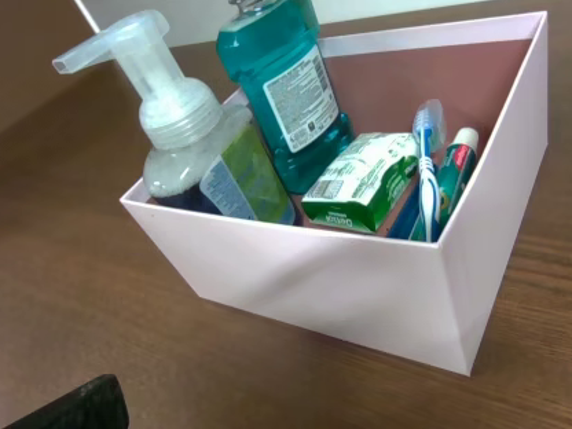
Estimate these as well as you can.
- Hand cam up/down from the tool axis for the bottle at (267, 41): up
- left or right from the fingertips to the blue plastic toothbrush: right
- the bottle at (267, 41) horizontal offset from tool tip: left: 0.048 metres
